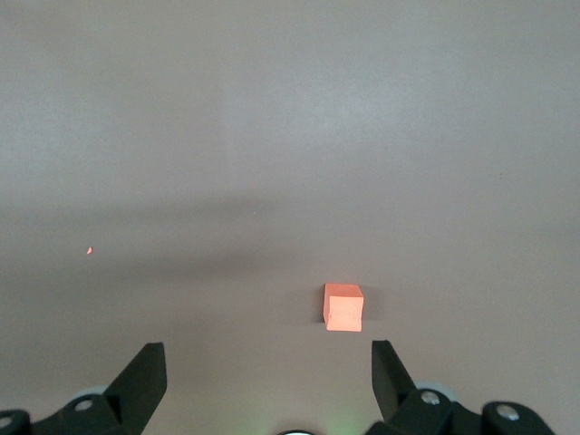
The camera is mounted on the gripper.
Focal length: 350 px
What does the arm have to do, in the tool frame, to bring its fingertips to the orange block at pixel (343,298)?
0.099 meters right, 0.121 meters down and 0.407 meters forward
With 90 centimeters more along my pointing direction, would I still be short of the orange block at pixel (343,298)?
No
